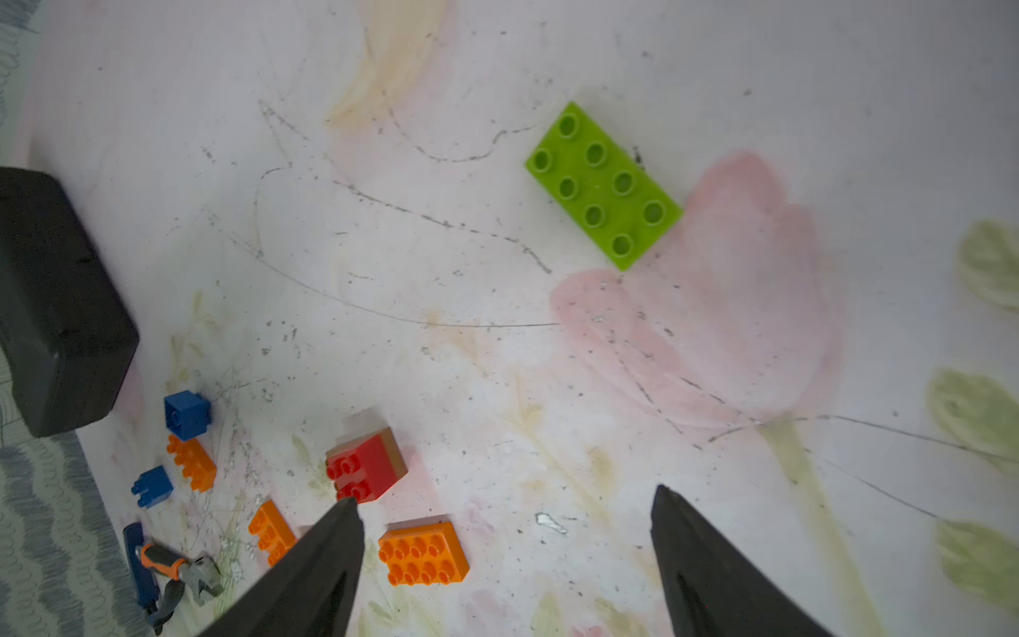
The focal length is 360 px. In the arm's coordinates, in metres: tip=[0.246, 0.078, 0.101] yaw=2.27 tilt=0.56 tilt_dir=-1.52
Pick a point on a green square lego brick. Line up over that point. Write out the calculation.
Green square lego brick: at (613, 200)
Going straight down, the gripper lands at: (589, 398)
Gap right in the picture ≈ 0.010 m
Gap up in the picture ≈ 0.086 m
Picture right, in the arm's axes = (cos(yaw), sin(yaw)) = (cos(2.27), sin(2.27)) = (-0.644, 0.765)
Picture up, in the arm's axes = (-sin(yaw), cos(yaw)) = (-0.765, -0.644)
Move = gap right × picture right + gap up × picture up = 0.010 × (-0.644, 0.765) + 0.086 × (-0.765, -0.644) = (-0.072, -0.048) m
Goal = tip + move = (0.246, 0.078) + (-0.072, -0.048) = (0.174, 0.030) m
Distance to move = √((-0.072)² + (-0.048)²) = 0.087 m
Lined up already (within 0.02 m)? 0.087 ≥ 0.02, so no
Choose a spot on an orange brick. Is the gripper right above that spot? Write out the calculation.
Orange brick: at (419, 551)
Going straight down, the gripper lands at: (589, 398)
Gap right in the picture ≈ -0.103 m
Gap up in the picture ≈ -0.110 m
Picture right, in the arm's axes = (cos(yaw), sin(yaw)) = (cos(2.27), sin(2.27)) = (-0.644, 0.765)
Picture up, in the arm's axes = (-sin(yaw), cos(yaw)) = (-0.765, -0.644)
Move = gap right × picture right + gap up × picture up = -0.103 × (-0.644, 0.765) + (-0.110) × (-0.765, -0.644) = (0.150, -0.008) m
Goal = tip + move = (0.246, 0.078) + (0.150, -0.008) = (0.396, 0.070) m
Distance to move = √(0.150² + (-0.008)²) = 0.150 m
Lined up (within 0.02 m)? 0.150 ≥ 0.02, so no
